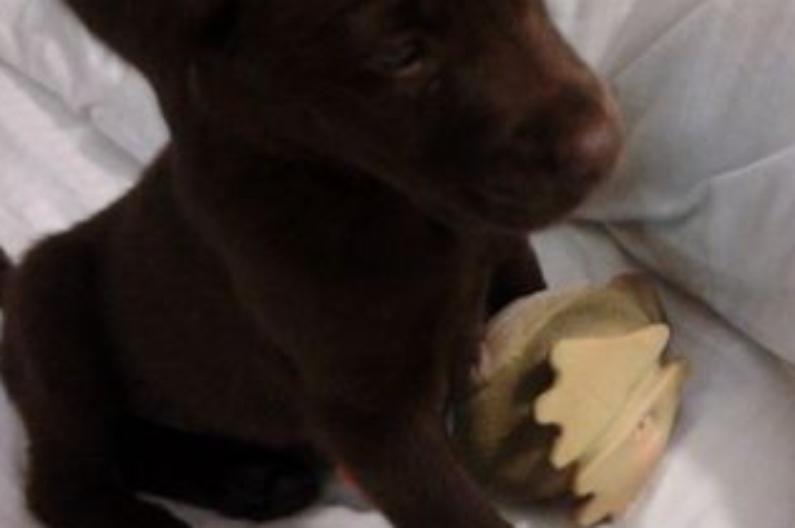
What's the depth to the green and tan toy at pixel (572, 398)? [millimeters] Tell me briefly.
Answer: The green and tan toy at pixel (572, 398) lies at roughly 535 millimeters from the camera.
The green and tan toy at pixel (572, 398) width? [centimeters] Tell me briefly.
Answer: Width-wise, the green and tan toy at pixel (572, 398) comes in at 7.0 centimeters.
